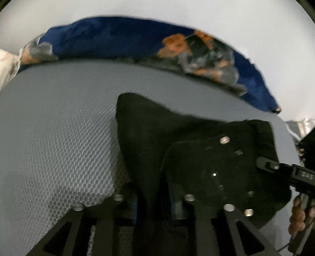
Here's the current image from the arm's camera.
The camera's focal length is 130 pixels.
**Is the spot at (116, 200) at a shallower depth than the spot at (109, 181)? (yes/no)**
Yes

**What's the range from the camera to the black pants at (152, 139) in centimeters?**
13.3 centimetres

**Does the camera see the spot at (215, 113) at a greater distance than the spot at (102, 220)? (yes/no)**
Yes

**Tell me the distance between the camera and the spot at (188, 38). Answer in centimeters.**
24.7 centimetres

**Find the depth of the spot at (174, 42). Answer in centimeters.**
24.5 centimetres

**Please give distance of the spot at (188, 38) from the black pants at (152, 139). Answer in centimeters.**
25.6 centimetres

